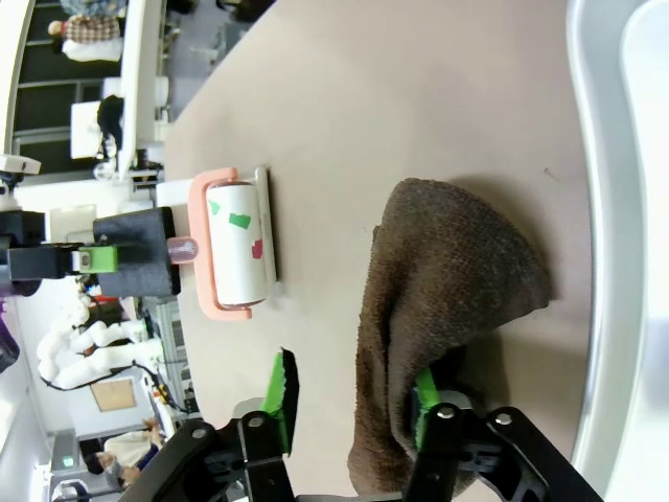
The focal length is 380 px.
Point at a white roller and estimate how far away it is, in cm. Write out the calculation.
Position in the image: (237, 246)
Edge pixels: (231, 184), (245, 305)
Span in pixels = √((245 − 231)² + (305 − 184)²) = 122 px
Actual span ≈ 10.5 cm
Depth = focal length × actual span / span in pixels = 380 × 10.5 / 122 = 32.7 cm
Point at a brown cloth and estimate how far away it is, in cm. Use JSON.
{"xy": [454, 274], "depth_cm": 12.1}
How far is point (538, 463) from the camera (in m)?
0.071
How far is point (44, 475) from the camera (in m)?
3.641
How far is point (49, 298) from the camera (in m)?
4.314
